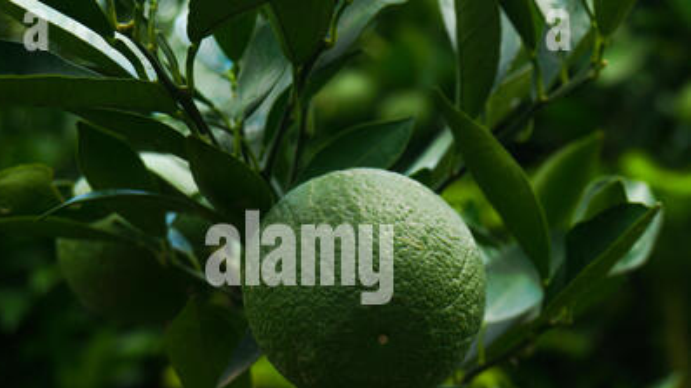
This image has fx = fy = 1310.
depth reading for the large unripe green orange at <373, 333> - 36.5 cm
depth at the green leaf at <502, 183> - 42.5 cm
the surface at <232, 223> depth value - 40.9 cm
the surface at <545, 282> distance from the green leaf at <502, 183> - 4.9 cm
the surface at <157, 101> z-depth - 38.4 cm
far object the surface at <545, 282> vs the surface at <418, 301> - The surface at <545, 282>
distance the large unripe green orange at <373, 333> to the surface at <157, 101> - 9.4 cm
